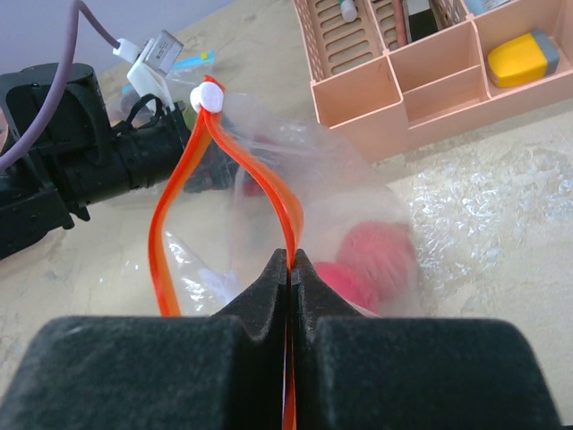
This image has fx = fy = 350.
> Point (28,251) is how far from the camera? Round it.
63 cm.
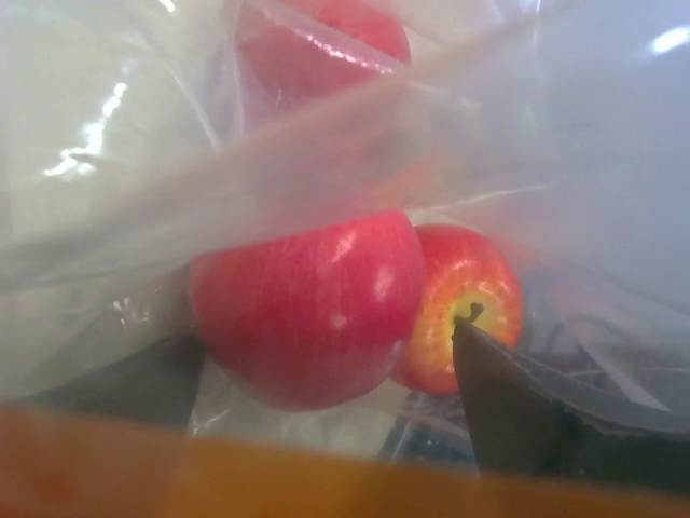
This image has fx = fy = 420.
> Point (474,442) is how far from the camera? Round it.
12 cm.
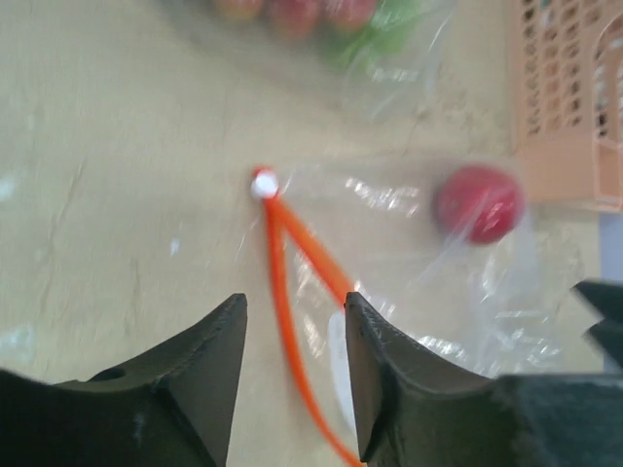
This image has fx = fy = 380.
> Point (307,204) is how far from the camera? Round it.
28 cm.
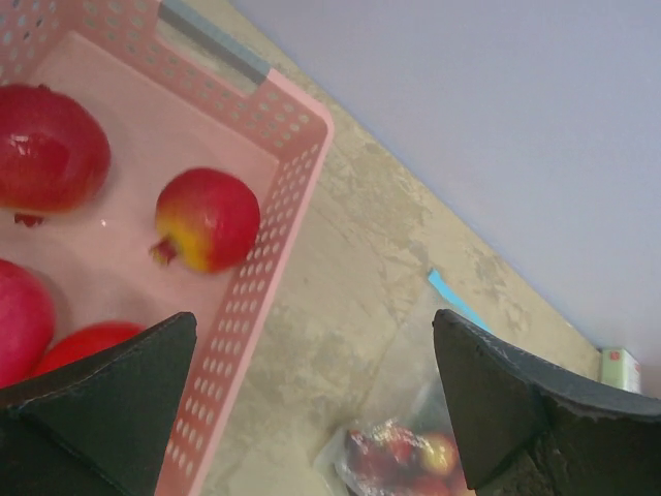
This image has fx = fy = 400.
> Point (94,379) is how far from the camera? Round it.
8 cm.
